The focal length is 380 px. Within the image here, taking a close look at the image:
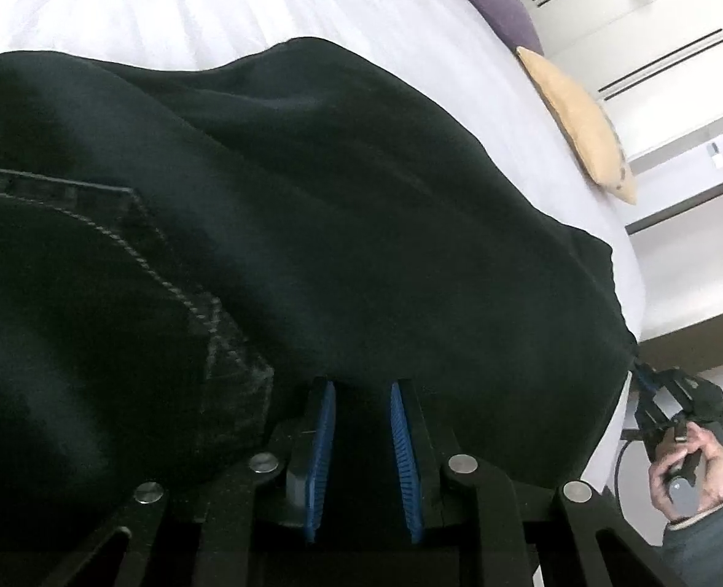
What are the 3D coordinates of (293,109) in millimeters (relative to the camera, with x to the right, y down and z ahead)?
(-28, -77, 143)

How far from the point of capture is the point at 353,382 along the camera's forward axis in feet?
0.42

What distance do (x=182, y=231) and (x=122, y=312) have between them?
0.101 feet

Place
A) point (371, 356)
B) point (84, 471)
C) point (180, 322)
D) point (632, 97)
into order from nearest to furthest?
point (84, 471) < point (180, 322) < point (371, 356) < point (632, 97)

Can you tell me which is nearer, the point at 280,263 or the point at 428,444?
the point at 428,444

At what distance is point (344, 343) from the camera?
131mm

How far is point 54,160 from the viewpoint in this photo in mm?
82

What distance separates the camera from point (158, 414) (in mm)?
88

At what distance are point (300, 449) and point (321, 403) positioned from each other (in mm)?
22

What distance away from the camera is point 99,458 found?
73mm

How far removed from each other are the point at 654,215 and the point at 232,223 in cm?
265.9

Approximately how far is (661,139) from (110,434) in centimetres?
243.1

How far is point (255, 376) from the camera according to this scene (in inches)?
4.33

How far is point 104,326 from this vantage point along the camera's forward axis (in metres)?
0.08

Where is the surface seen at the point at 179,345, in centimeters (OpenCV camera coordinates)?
(-5.1, 1.5, 9.6)

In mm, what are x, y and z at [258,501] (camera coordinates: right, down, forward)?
(-21, 41, 65)

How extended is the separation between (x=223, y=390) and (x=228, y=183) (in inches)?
2.57

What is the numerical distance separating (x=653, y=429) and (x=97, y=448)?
18.38 inches

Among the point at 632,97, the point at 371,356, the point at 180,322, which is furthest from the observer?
the point at 632,97

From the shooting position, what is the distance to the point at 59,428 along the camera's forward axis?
6.8cm

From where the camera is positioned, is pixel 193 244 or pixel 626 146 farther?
pixel 626 146

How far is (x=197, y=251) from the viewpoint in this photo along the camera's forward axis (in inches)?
4.17

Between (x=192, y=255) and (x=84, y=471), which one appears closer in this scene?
(x=84, y=471)
